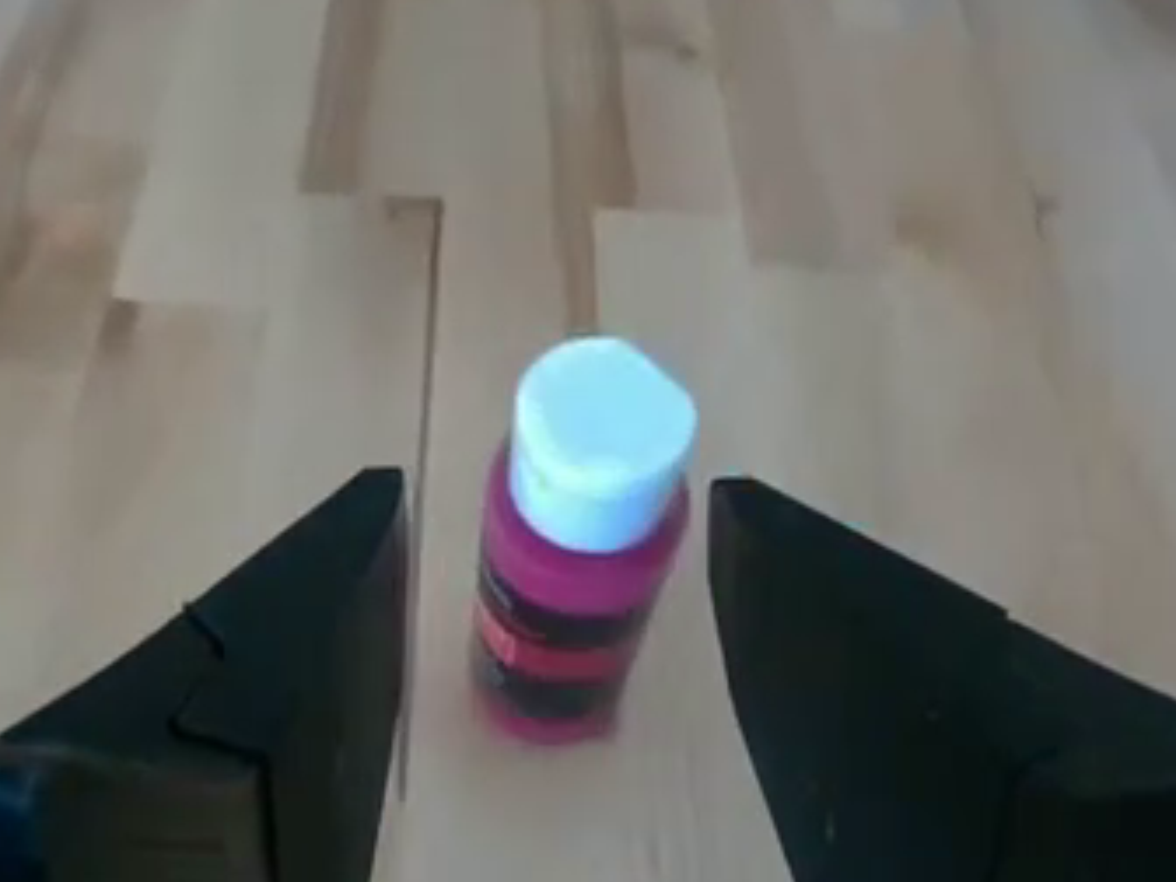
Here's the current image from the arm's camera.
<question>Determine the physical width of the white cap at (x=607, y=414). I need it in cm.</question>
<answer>I'd say 2.5 centimetres.</answer>
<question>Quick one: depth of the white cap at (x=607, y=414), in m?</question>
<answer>Looks like 0.167 metres.</answer>
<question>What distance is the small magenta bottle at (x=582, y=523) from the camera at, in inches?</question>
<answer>It's 6.7 inches away.</answer>
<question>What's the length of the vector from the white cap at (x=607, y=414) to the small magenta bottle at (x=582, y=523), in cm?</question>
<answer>About 1.7 centimetres.</answer>
